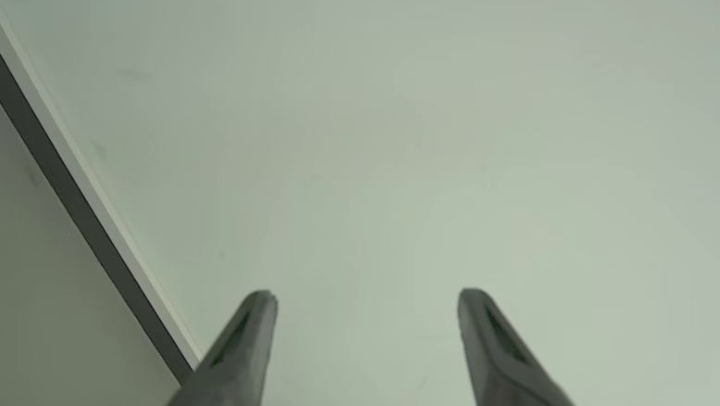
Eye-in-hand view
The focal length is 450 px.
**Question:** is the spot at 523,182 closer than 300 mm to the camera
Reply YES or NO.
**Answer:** NO

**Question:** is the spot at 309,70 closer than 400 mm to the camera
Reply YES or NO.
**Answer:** NO

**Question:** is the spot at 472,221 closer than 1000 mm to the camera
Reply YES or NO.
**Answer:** YES

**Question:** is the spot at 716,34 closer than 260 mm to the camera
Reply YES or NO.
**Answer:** NO

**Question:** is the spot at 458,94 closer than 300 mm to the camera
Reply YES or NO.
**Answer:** NO

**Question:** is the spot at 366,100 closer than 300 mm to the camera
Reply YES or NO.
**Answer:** NO

